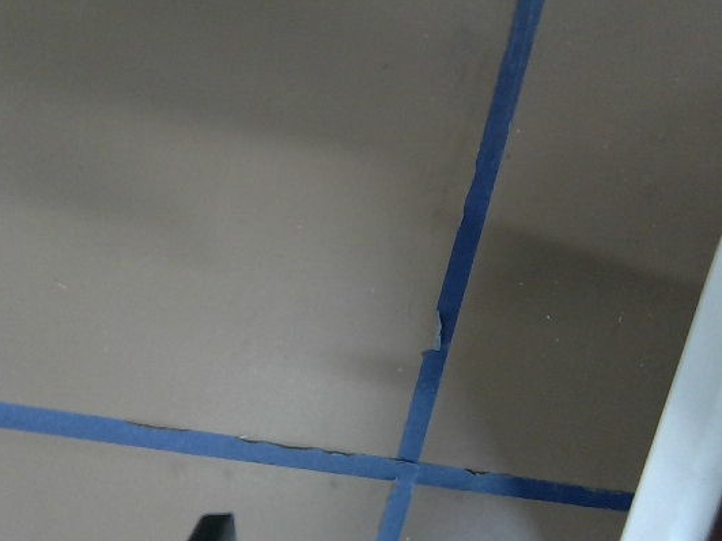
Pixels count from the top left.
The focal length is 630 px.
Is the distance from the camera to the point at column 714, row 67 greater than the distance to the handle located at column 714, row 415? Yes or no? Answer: Yes
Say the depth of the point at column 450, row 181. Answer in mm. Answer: The point at column 450, row 181 appears at a camera distance of 245 mm.
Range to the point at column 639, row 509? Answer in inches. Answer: The distance between the lens and the point at column 639, row 509 is 5.4 in.
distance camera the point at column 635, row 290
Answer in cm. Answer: Relative to the camera, the point at column 635, row 290 sits at a depth of 26.8 cm.
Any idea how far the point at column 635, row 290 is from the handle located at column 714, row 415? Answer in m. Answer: In the real scene, the point at column 635, row 290 and the handle located at column 714, row 415 are separated by 0.144 m, point to point.
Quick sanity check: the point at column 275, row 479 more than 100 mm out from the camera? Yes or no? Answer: Yes
